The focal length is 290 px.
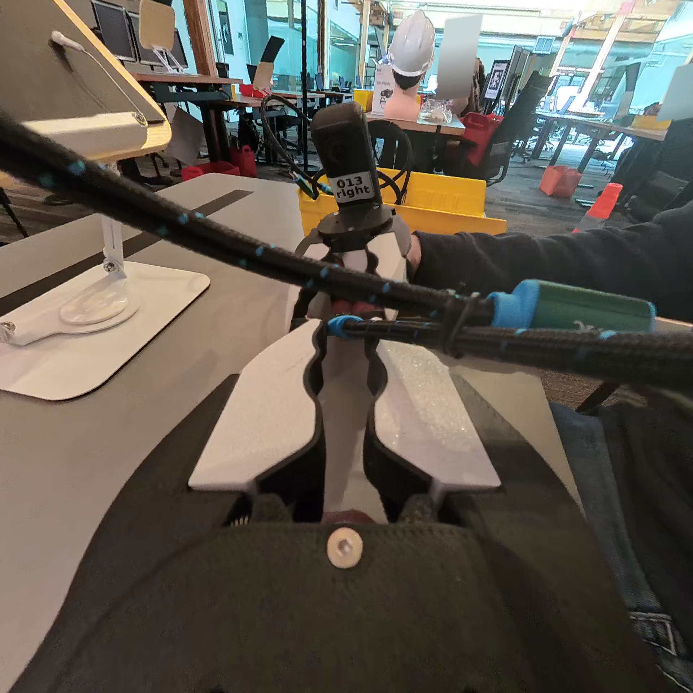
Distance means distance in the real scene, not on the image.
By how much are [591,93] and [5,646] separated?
23.932 feet

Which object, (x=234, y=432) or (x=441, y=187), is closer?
(x=234, y=432)

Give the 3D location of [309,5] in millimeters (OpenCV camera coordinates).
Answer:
(-639, -5826, 4974)

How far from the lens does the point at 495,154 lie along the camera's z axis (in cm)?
218.0

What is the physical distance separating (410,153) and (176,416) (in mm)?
548

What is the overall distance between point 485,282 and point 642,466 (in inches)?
8.20

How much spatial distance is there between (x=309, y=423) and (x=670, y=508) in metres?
0.278

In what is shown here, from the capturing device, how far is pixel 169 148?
9.712 ft

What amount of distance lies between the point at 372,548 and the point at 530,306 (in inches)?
2.17

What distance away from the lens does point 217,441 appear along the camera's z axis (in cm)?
7.2

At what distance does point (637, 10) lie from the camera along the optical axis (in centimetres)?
431.4

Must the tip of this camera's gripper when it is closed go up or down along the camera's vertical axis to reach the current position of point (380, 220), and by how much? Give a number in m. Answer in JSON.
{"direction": "up", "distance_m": 0.103}

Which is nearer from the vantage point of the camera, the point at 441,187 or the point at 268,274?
the point at 268,274

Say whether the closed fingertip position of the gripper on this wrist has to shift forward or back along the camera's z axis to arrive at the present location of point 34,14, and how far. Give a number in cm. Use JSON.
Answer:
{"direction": "forward", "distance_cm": 11.8}

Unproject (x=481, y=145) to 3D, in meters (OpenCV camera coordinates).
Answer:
(0.952, -1.420, 2.052)

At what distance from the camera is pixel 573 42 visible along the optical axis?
467.3cm

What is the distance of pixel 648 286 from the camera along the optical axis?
0.302m

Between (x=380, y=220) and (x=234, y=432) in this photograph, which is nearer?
(x=234, y=432)

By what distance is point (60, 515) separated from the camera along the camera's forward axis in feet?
0.615

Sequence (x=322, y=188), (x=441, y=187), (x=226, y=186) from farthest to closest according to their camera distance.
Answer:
1. (x=226, y=186)
2. (x=441, y=187)
3. (x=322, y=188)

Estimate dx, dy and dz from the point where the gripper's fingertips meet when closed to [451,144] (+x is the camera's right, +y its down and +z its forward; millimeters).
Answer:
(570, -1089, 1438)

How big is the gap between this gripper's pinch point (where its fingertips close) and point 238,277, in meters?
0.330

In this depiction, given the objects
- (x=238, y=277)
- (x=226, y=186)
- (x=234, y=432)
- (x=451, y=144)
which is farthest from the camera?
(x=451, y=144)

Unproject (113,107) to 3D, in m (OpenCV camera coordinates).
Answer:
(-0.226, -0.231, 0.282)

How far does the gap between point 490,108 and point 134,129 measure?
379.8cm

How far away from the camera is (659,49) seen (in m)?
4.273

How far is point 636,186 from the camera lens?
2.097 meters
